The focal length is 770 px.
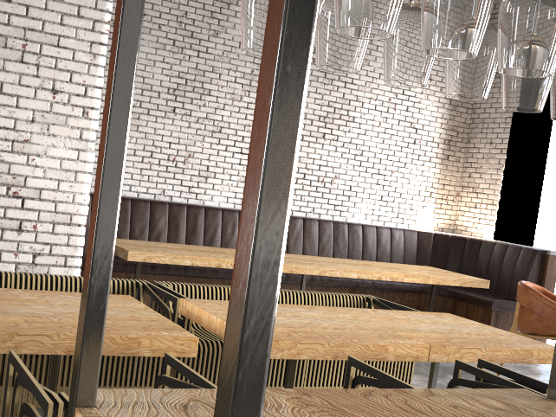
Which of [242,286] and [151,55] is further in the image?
[151,55]

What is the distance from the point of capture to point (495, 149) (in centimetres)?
1056

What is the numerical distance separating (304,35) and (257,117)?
0.09 m

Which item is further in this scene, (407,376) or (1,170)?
(407,376)

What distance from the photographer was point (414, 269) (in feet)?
28.3

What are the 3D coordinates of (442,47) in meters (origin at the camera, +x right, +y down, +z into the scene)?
(0.23, -0.22, 1.08)

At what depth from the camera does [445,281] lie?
820 cm

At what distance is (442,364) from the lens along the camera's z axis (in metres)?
7.34

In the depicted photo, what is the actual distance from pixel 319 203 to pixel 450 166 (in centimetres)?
219

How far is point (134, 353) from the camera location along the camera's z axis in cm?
321

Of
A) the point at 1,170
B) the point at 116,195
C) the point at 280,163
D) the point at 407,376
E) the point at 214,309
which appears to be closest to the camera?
the point at 280,163

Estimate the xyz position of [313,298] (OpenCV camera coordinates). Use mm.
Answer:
(257, 661, 5663)

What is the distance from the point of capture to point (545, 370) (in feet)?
25.5

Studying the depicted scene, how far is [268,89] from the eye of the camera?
30.9 inches

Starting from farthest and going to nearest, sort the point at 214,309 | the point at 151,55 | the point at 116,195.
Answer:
1. the point at 151,55
2. the point at 214,309
3. the point at 116,195

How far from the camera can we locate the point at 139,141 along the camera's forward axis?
344 inches

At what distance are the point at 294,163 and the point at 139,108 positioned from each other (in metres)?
8.14

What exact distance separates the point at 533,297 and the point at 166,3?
199 inches

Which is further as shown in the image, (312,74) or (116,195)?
(312,74)

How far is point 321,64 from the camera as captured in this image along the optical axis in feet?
4.39

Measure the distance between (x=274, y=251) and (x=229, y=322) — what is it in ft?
0.30

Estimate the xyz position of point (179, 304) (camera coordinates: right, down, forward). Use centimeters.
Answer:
(-56, 55, 437)

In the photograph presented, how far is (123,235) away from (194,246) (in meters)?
0.96
